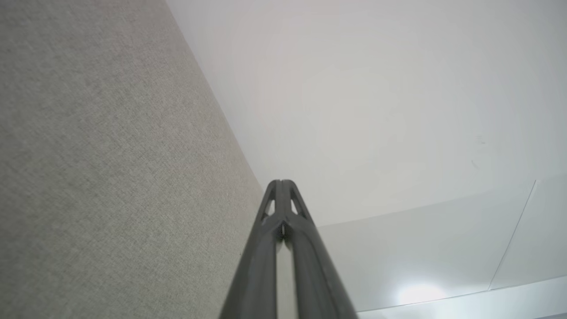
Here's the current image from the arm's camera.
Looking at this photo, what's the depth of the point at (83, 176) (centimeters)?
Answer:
~13.9 centimeters
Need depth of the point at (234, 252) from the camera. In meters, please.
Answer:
~0.276 meters
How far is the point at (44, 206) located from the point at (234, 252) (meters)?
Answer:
~0.201 meters
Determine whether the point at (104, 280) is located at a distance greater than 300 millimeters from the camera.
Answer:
No
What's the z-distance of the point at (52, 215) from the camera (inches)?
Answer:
~4.7 inches
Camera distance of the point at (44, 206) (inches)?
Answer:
~4.6 inches
